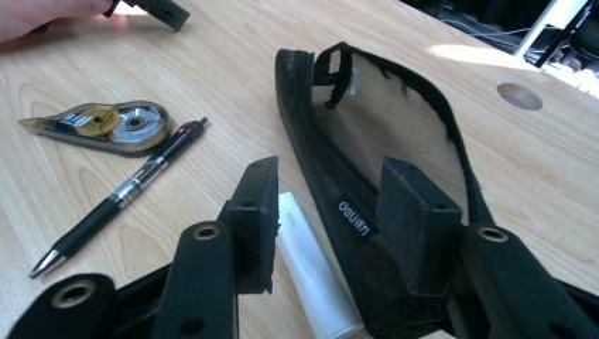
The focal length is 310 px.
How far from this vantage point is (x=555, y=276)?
206 mm

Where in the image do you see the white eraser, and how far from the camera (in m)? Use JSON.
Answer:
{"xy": [311, 271], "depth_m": 0.166}

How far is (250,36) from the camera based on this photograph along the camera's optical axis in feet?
1.156

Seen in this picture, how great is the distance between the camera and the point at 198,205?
0.208 meters

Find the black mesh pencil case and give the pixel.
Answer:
[394,141]

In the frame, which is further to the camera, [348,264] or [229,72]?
[229,72]

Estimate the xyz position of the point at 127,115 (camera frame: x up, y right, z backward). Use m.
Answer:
(0.041, -0.130, -0.233)

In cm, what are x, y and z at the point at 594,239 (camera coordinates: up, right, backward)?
(-5.3, 22.2, -23.0)

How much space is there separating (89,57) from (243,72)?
14.8 centimetres

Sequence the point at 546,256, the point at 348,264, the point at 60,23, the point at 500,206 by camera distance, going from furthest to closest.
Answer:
the point at 60,23 > the point at 500,206 > the point at 546,256 > the point at 348,264

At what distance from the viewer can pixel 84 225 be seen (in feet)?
0.590

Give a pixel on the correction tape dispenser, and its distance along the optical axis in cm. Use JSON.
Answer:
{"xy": [106, 127], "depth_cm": 22.3}

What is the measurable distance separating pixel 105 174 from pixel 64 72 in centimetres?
13.3

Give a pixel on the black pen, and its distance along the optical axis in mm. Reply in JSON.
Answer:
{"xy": [120, 194], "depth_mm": 194}

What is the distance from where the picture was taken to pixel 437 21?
1.432ft

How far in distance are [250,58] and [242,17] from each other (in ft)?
0.292

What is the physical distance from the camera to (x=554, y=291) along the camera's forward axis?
2.06 inches

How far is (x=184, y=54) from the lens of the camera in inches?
12.40

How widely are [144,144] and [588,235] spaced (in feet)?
1.111

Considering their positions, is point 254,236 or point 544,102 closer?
point 254,236

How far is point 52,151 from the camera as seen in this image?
22.1 centimetres
